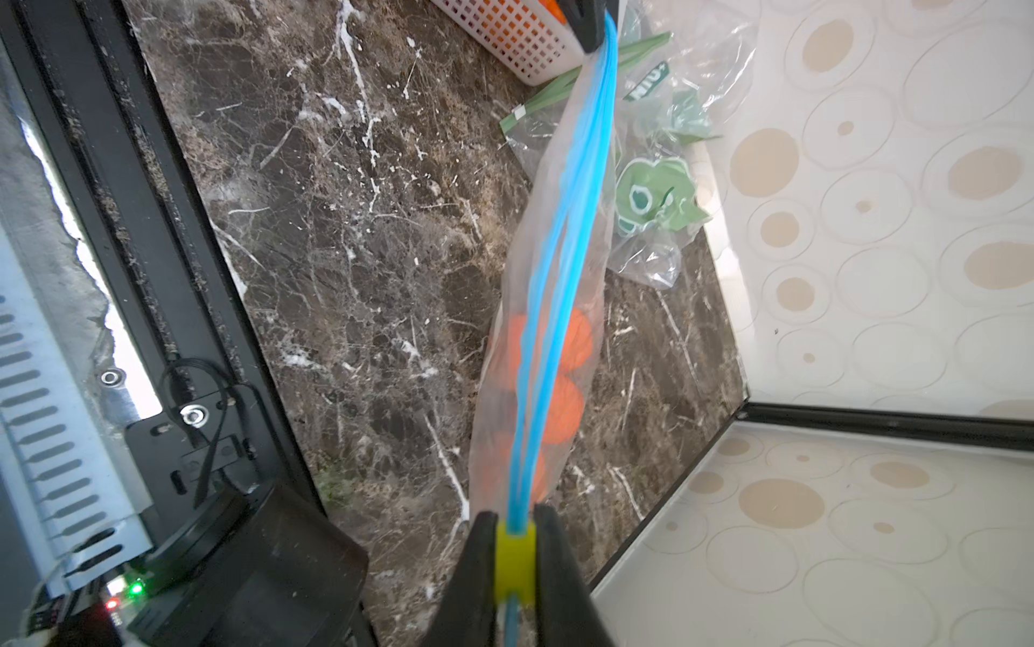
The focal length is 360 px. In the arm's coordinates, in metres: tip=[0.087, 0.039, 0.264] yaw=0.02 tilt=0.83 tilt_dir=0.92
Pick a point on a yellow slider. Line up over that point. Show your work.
Yellow slider: pixel (515, 559)
Going straight down, the gripper lands at: (347, 426)
Error right in the picture ≈ -0.009 m, after correcting for the viewing angle (in raw pixels, the point is right of the landing spot)
Error up in the picture ≈ -0.001 m
Picture right, in the arm's axes = (cos(yaw), sin(yaw)) = (cos(0.02), sin(0.02)) = (1.000, 0.020)
Picture up, in the arm's axes = (-sin(yaw), cos(yaw)) = (-0.020, 1.000)
Move = error right × picture right + error up × picture up = -0.009 × (1.000, 0.020) + (-0.001) × (-0.020, 1.000) = (-0.009, -0.001) m
New position = tip + move = (0.087, 0.039) + (-0.009, -0.001) = (0.078, 0.038) m
Distance to move = √((-0.009)² + (-0.001)²) = 0.009 m
Lined up to begin with (within 0.02 m)? 0.009 < 0.02, so yes
